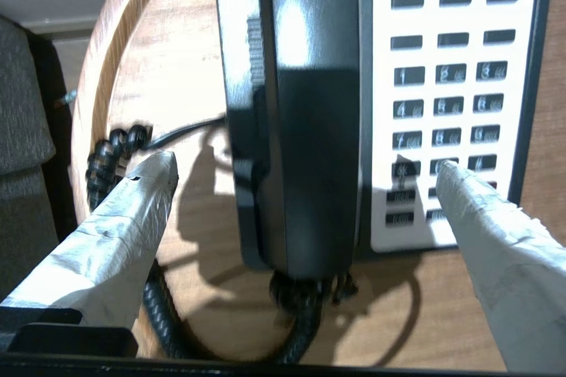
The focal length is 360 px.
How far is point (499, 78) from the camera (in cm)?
16.5
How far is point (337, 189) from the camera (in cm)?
14.1
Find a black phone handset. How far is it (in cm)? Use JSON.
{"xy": [306, 148], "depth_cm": 13.3}
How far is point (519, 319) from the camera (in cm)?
7.8
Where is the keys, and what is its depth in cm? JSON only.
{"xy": [448, 106], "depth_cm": 16.7}
